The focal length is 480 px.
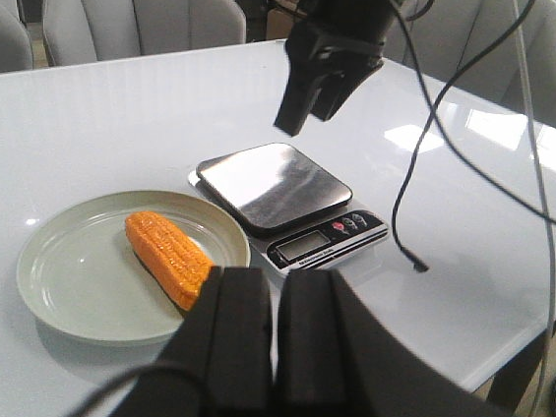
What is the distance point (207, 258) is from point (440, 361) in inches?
8.41

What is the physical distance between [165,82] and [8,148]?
307 mm

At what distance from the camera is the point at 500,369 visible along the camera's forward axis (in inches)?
16.24

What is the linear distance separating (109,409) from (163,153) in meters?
0.370

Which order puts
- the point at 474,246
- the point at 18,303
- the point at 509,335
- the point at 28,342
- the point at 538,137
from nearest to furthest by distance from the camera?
the point at 28,342 < the point at 18,303 < the point at 509,335 < the point at 474,246 < the point at 538,137

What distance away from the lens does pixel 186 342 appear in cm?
8.4

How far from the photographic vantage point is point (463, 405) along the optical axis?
2.59 inches

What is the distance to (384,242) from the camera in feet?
1.744

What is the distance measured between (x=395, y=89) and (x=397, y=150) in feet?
0.828

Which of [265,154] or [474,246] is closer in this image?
[474,246]

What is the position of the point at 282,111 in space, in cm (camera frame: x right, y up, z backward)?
(0.4, 7.8, -38.5)

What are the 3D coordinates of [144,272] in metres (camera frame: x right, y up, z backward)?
(-0.123, -0.059, -0.445)

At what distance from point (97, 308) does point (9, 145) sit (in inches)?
13.22

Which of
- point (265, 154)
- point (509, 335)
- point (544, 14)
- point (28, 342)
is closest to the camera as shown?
point (28, 342)

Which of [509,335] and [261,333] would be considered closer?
[261,333]

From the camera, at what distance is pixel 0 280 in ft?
1.409

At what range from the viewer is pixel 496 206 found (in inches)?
24.21

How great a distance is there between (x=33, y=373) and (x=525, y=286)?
451mm

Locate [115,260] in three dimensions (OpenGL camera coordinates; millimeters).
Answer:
(-152, -48, -454)

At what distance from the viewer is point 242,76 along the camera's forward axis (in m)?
0.897

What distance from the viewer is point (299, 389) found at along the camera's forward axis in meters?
0.078

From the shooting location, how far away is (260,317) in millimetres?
91

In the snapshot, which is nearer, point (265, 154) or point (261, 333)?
point (261, 333)
